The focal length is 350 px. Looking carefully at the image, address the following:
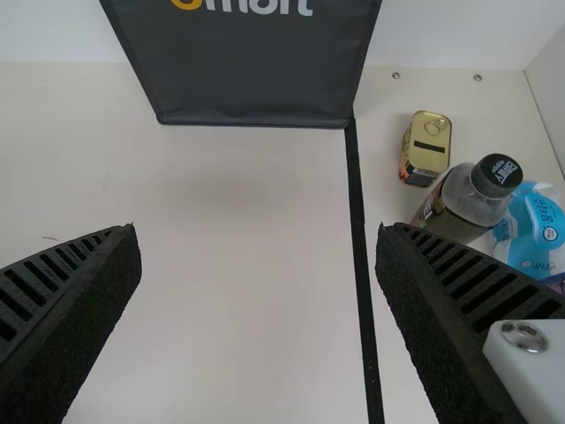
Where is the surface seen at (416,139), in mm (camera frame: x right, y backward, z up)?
(185, -481, 101)

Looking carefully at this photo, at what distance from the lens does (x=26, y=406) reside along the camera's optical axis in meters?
0.062

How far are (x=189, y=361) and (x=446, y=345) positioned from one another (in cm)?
38.9

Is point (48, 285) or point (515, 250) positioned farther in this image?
point (515, 250)

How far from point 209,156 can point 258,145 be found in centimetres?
7.5

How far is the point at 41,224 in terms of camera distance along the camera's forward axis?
0.470 metres

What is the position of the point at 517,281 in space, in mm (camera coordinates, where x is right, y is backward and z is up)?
(52, -77, -16)

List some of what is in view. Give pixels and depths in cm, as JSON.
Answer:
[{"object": "bottle", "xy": [468, 200], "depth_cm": 34.3}]

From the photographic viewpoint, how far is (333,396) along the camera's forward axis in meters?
0.387

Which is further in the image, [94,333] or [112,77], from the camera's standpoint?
[112,77]

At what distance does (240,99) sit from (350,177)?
0.196 metres

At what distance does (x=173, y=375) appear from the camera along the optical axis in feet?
1.291

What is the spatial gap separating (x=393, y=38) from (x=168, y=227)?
0.459 metres

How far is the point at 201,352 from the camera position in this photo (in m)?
0.405

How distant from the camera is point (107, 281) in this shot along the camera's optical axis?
3.57 inches

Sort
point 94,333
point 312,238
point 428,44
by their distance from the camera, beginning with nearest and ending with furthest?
point 94,333
point 312,238
point 428,44

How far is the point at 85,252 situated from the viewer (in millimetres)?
93

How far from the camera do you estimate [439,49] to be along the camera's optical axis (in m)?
0.573
